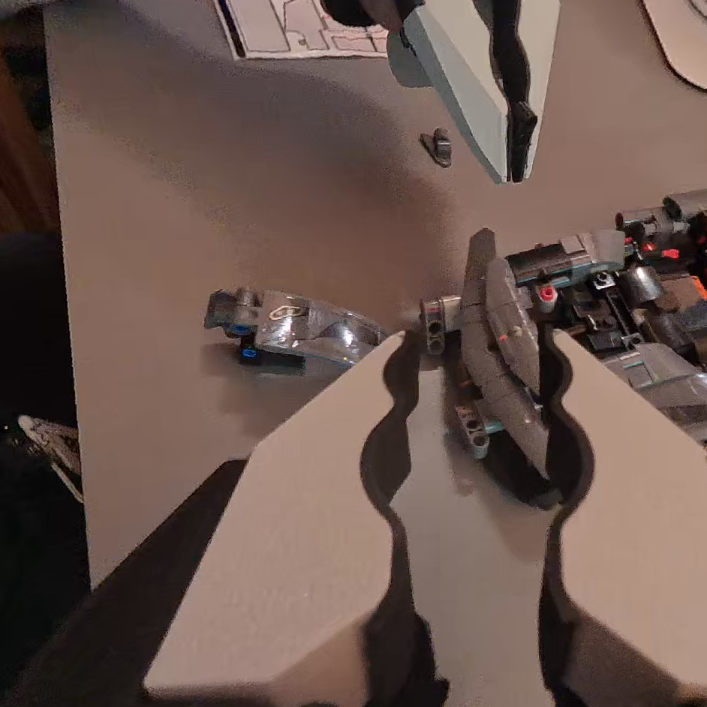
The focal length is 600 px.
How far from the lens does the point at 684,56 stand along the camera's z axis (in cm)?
40.4

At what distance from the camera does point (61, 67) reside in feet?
1.118

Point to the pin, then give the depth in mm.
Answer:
(519, 126), 222 mm

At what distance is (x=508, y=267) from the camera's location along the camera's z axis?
0.233 meters

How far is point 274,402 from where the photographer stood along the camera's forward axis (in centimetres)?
24.3

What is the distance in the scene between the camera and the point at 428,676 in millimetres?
189

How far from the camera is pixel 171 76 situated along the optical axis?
345mm

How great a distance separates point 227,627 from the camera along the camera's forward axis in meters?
0.071

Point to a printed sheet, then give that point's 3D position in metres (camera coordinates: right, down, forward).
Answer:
(274, 1), at (-0.036, -0.205, 0.387)

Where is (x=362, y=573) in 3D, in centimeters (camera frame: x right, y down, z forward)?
(0.2, 2.7, 7.4)

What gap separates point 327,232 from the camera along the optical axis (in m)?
0.293
